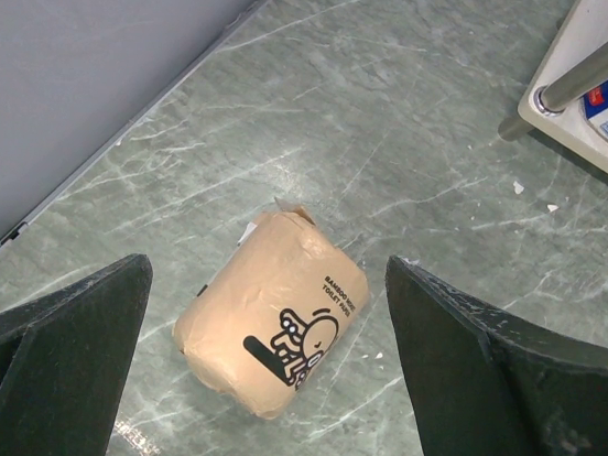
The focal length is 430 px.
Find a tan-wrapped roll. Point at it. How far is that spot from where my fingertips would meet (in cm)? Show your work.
Where the fingertips would meet: at (287, 266), depth ≈ 14.9 cm
Tan-wrapped roll: at (257, 330), depth ≈ 27.6 cm
Ahead = object depth - fingertip depth = 27.6 - 14.9 = 12.7 cm
Right of the fingertips ≈ -1.8 cm
Down from the fingertips ≈ 5.7 cm
Distance = √(ahead² + right² + down²) = √(12.7² + (-1.8)² + 5.7²) = 14.0 cm
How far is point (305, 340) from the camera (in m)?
0.28
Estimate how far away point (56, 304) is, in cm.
9.3
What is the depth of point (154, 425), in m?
0.35
